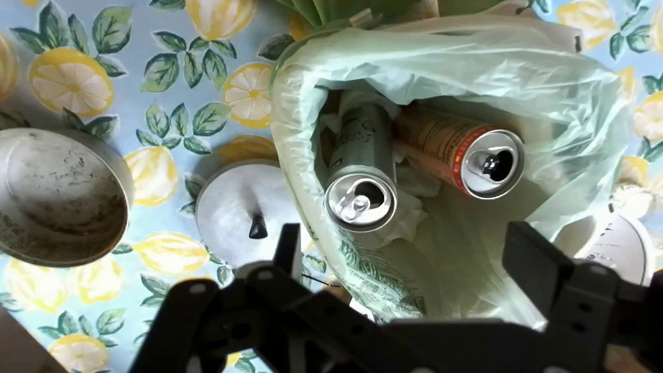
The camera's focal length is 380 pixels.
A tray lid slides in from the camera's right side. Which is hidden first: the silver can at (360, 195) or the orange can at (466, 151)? the orange can
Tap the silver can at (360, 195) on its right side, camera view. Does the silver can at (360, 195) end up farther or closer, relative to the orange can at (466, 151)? farther
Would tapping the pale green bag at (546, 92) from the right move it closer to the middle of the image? yes
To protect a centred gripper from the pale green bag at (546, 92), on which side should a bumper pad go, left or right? right
